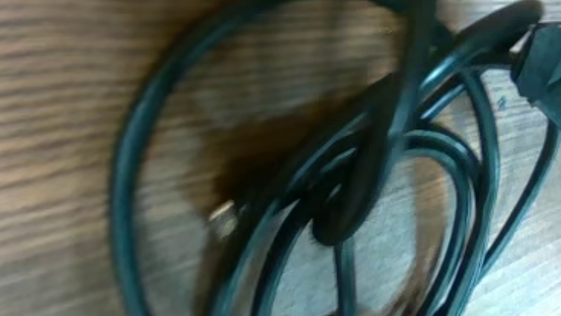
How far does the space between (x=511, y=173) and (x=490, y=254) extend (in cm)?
3.9

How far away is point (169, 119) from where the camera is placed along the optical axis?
11.1cm

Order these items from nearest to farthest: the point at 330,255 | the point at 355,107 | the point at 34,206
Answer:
the point at 34,206, the point at 355,107, the point at 330,255

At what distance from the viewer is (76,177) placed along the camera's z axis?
0.342 feet

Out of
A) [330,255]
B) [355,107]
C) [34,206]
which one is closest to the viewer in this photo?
[34,206]

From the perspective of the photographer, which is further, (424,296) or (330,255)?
(424,296)

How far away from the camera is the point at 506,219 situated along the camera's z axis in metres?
0.219

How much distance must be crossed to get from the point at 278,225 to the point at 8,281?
65mm

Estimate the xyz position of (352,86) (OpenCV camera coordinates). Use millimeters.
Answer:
(20, -20, 138)

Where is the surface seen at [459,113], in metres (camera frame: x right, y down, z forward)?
(0.063, -0.015, 0.170)

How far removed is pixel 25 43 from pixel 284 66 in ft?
0.182

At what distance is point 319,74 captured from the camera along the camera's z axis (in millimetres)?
130

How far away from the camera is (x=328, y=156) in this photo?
12.9 cm

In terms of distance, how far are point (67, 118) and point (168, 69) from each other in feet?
0.071

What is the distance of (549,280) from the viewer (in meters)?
0.280

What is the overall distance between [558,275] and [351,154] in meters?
0.229

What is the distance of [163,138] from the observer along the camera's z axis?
0.368ft

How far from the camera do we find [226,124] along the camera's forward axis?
12.0 centimetres

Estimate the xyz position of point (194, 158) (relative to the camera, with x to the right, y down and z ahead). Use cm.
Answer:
(-2.0, 0.0, 11.8)

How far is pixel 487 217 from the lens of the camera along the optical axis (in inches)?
7.24

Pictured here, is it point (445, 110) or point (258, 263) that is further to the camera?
point (445, 110)

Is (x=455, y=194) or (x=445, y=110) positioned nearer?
(x=445, y=110)

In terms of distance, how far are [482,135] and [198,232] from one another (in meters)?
0.107
